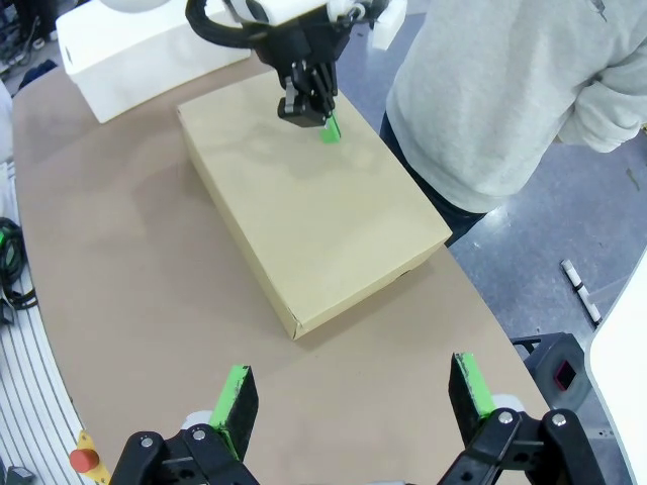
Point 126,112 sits 58cm from the camera.
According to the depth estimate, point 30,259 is 46cm from the camera.
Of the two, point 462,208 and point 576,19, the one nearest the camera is point 576,19.
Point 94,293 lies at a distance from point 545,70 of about 72cm.
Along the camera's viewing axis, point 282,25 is 27cm out.
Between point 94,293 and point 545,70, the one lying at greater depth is point 94,293.
